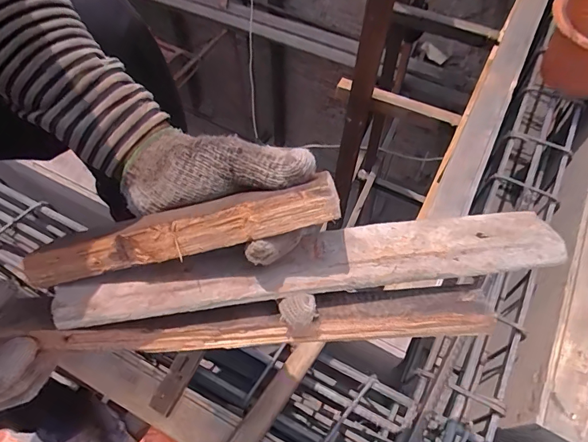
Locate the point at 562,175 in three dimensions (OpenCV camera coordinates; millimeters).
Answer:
(603, -101, 953)

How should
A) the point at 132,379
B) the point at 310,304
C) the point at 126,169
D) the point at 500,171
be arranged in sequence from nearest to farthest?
the point at 310,304
the point at 126,169
the point at 132,379
the point at 500,171

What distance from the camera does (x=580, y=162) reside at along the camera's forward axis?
0.918 metres

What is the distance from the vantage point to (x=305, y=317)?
0.270 m

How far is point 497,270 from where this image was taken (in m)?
0.299

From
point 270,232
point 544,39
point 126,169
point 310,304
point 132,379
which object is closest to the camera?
point 270,232

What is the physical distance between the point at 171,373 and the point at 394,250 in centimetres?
49.3

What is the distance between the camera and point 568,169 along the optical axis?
3.109 ft

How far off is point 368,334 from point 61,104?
267 millimetres

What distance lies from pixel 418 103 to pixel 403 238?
135.7 centimetres

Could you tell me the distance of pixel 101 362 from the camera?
66.5 centimetres

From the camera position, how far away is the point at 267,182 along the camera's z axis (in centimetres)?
25.4

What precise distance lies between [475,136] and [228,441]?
770mm

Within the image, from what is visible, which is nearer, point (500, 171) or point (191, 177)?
point (191, 177)

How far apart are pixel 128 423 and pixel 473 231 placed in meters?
0.965

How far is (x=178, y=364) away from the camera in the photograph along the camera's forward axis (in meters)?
0.662

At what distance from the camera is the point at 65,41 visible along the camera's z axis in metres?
0.299

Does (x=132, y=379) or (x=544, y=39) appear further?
(x=544, y=39)

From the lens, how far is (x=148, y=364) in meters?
0.689

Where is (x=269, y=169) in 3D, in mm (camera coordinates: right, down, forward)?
(-14, -30, 252)

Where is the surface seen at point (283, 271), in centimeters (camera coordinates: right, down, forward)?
(-0.7, 3.3, 28.1)

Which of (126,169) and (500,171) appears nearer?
(126,169)

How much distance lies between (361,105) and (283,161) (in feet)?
4.899
